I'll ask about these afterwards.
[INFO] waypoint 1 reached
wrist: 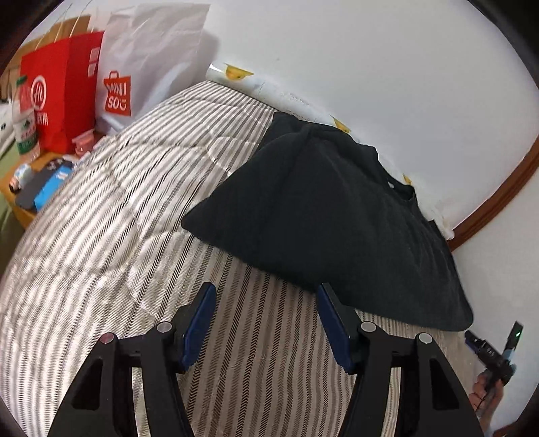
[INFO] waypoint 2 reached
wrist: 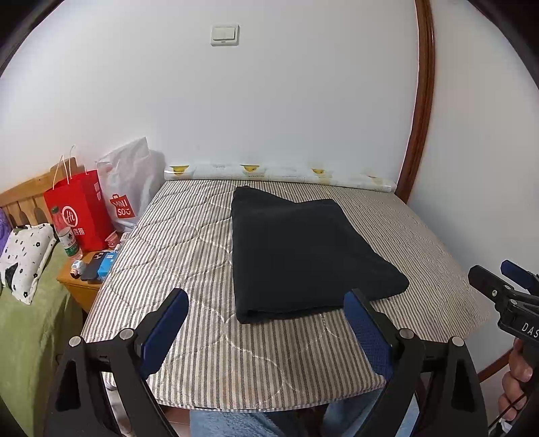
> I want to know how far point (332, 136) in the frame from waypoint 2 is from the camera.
66.5 centimetres
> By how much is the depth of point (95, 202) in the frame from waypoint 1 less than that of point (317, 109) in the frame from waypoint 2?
49.5 centimetres
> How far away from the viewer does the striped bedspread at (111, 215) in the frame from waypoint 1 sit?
11.5 centimetres
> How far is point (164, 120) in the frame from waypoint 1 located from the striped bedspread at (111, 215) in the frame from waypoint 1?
14.4 centimetres
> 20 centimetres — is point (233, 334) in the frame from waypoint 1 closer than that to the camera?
yes
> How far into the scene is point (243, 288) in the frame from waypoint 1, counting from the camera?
13.5 centimetres
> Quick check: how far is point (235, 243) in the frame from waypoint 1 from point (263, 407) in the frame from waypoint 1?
11.1 centimetres
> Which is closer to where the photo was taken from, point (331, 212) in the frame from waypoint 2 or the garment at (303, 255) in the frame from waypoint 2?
the garment at (303, 255) in the frame from waypoint 2
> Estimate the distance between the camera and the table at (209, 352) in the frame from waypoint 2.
24.3 centimetres
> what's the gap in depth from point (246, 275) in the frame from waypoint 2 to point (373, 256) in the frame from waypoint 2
6.8 centimetres
